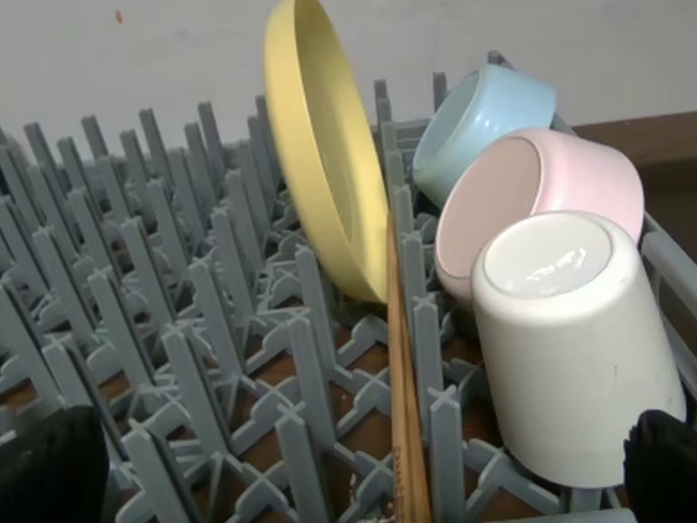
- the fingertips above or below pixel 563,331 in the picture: below
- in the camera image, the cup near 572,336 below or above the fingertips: above
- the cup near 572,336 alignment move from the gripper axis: right by 7 cm, down by 4 cm
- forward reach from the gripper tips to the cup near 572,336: 8 cm
